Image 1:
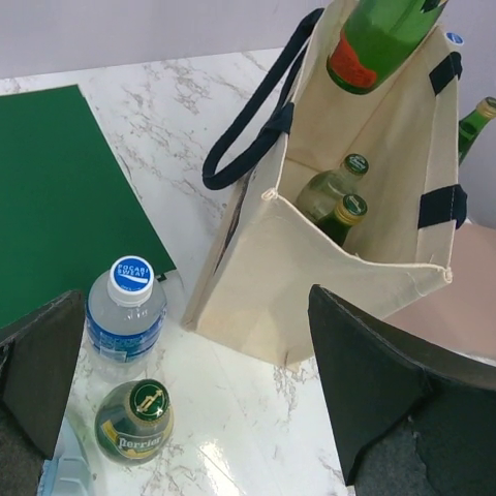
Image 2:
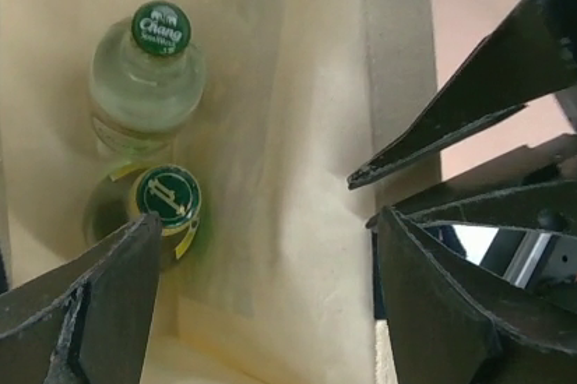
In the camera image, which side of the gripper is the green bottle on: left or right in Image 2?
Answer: left
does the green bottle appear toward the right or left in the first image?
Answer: right
